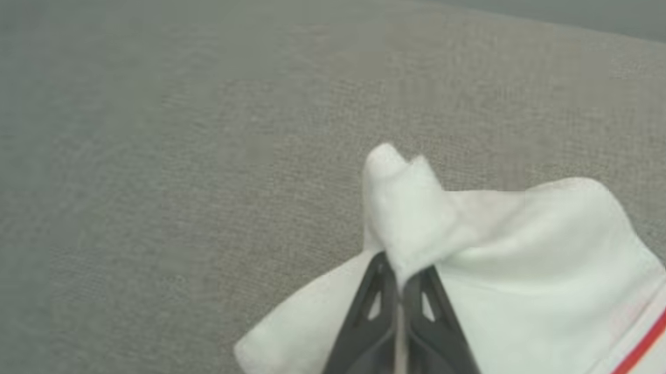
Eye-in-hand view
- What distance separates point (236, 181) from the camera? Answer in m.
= 0.240
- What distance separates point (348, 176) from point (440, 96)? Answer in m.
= 0.081
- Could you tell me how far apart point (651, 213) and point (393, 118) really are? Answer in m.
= 0.148
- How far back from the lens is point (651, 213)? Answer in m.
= 0.203
